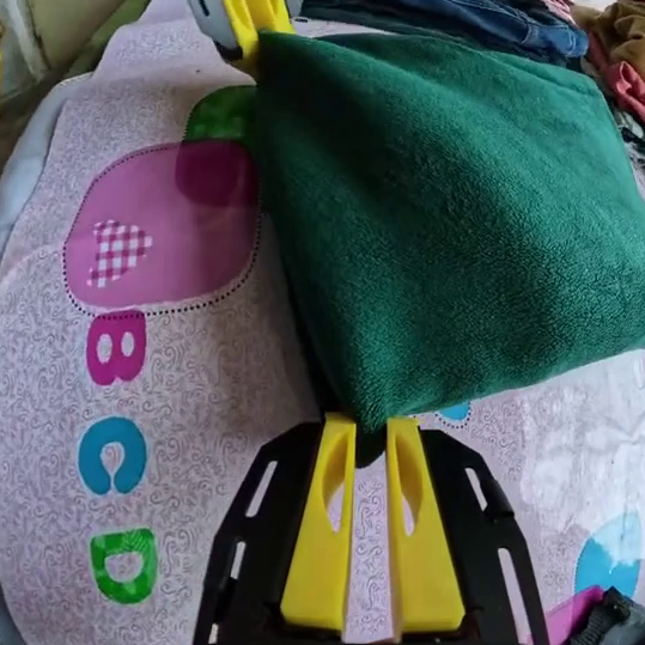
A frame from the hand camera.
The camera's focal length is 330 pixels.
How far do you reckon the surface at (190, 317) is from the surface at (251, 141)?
6 inches
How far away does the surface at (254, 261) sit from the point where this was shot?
10 inches
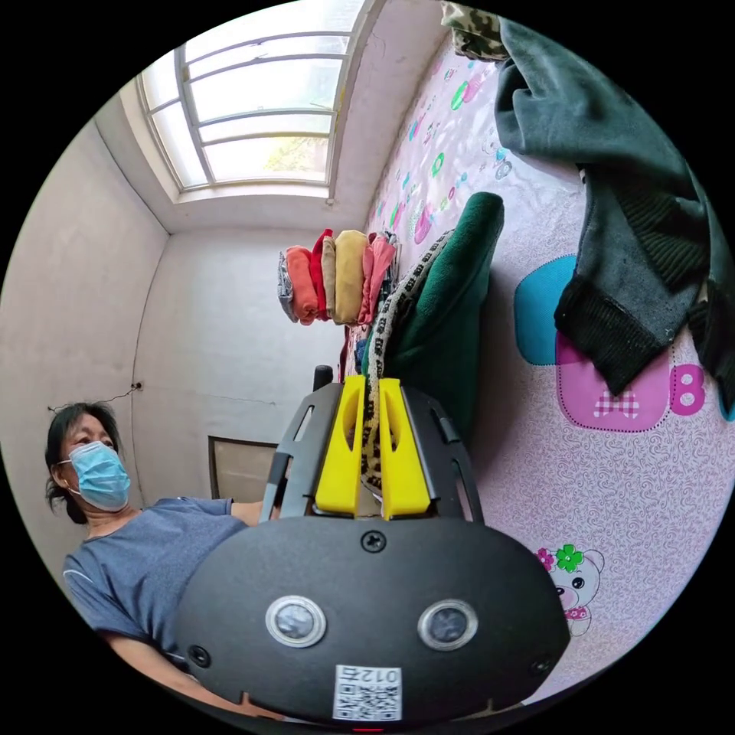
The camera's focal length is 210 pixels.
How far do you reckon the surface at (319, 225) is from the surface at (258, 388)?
96 inches
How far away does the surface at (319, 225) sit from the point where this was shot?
104 inches
